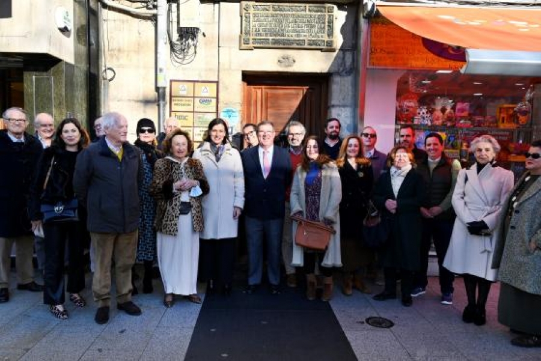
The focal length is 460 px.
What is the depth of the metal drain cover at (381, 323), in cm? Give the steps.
Opposite edges: (364, 320), (394, 324)
Real size ≈ 28.6 cm
Size in the image = √((394 - 364)² + (324 - 320)²) = 30 px
Distance = focal length · real size / size in the image = 460 · 28.6 / 30 = 438.5 cm
